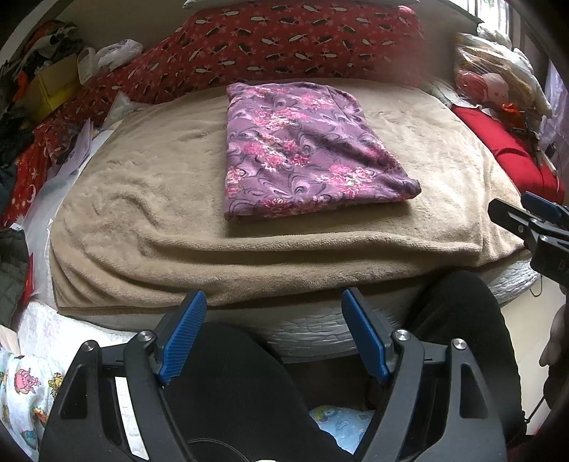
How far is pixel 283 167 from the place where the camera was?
0.240 m

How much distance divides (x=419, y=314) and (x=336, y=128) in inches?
10.06

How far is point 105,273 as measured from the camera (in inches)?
8.11

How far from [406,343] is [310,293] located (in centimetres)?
14.5

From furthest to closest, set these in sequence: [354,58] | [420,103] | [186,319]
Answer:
[354,58]
[420,103]
[186,319]

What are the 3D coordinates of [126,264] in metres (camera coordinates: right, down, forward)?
(-0.172, 0.038, 0.207)

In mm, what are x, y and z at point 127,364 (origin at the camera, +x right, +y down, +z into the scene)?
(-50, 44, 51)

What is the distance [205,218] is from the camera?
232 mm

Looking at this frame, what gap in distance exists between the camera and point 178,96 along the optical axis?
0.542 metres

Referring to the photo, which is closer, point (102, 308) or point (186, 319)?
point (186, 319)

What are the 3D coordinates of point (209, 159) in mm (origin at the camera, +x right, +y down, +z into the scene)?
(-93, -104, 290)

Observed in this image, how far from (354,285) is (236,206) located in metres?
0.139

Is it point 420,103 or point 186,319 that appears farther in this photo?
point 420,103

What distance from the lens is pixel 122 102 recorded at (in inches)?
19.20

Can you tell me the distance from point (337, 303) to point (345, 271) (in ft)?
0.117

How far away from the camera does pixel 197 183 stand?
262mm

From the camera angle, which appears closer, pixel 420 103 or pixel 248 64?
pixel 420 103

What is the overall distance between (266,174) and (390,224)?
15.0 centimetres

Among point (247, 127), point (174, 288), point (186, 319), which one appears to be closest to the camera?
point (186, 319)

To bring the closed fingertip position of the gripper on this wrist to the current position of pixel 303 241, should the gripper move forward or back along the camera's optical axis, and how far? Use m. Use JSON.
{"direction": "forward", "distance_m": 0.070}

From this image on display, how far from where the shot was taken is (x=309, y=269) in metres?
0.200

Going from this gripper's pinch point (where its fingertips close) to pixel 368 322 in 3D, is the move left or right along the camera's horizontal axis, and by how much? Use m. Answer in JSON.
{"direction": "right", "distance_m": 0.039}

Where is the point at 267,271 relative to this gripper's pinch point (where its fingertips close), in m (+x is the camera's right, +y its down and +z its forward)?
(-0.007, 0.002, 0.070)

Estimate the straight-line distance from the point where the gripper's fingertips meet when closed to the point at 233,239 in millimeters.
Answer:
95

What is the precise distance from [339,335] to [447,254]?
0.525 ft

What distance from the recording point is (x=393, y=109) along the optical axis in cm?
36.8

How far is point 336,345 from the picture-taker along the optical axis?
0.728ft
